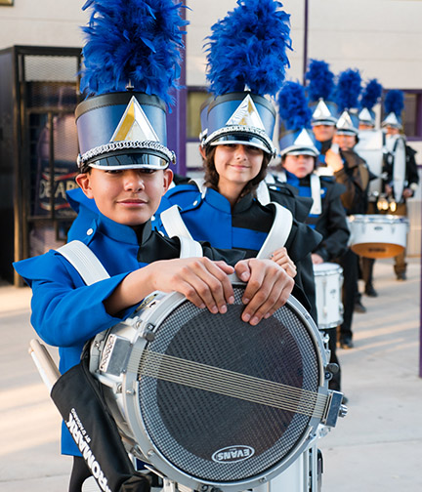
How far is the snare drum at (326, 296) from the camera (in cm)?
454.3
